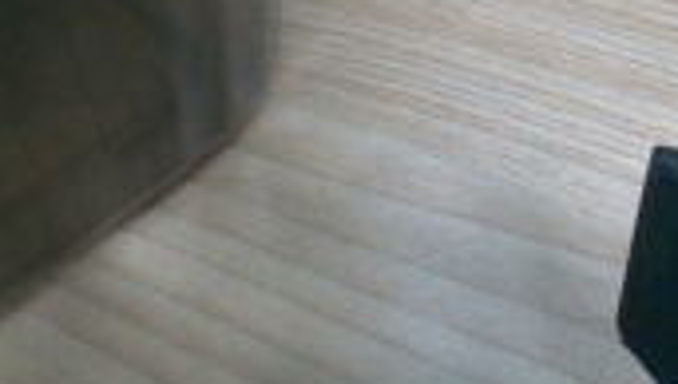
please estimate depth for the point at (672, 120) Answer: It's about 15.3 centimetres away.
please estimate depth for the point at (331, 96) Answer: It's about 15.7 centimetres away.
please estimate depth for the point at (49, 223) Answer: It's about 13.8 centimetres away.
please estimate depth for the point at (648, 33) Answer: It's about 16.4 centimetres away.
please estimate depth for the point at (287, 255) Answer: It's about 14.0 centimetres away.
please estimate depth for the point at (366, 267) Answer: It's about 13.9 centimetres away.
